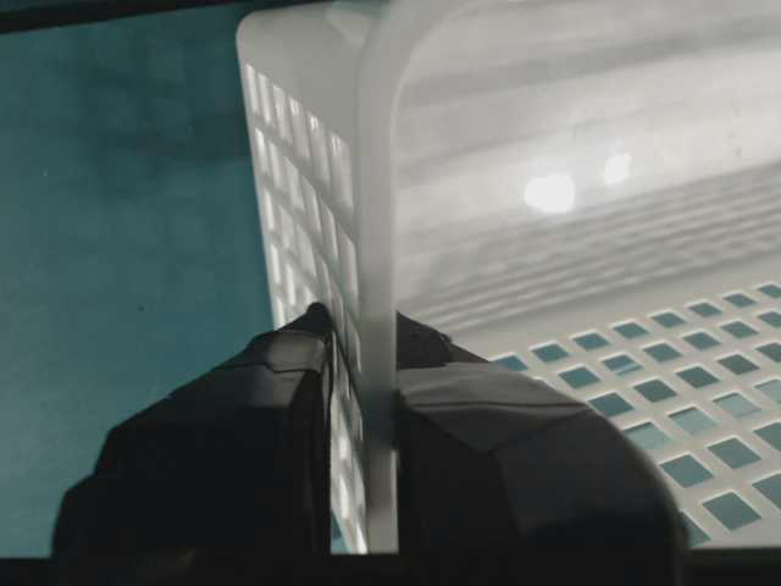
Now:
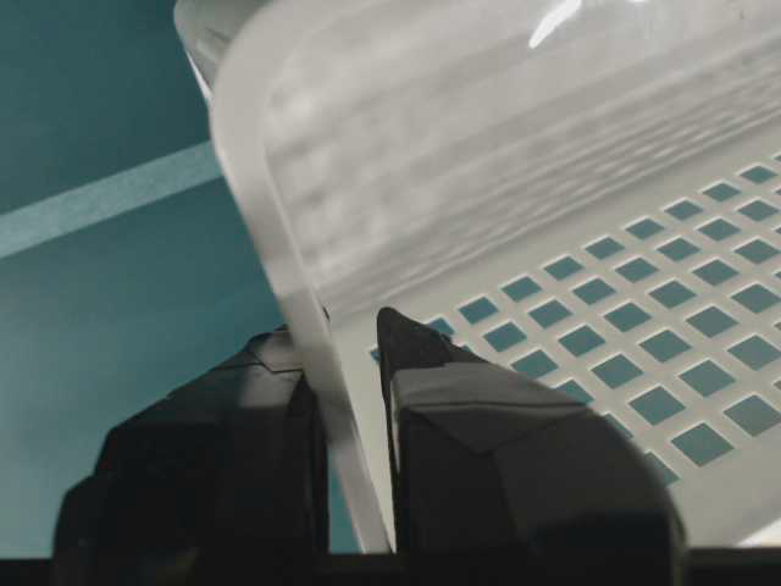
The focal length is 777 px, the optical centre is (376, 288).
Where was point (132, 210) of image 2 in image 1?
out of view
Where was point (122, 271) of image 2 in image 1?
out of view
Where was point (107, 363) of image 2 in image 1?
out of view
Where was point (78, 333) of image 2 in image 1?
out of view
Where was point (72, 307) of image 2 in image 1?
out of view
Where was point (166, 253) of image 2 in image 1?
out of view
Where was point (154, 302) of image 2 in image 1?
out of view
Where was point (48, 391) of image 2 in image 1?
out of view
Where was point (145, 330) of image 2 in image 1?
out of view
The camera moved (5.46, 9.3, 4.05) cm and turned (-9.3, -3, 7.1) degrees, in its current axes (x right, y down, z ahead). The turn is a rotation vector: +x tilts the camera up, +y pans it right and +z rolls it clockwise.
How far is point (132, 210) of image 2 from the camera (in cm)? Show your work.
In image 1: out of view, so can't triangulate
Estimated depth ≈ 24.7 cm
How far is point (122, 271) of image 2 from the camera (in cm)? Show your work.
In image 1: out of view, so can't triangulate
Estimated depth ≈ 25.5 cm
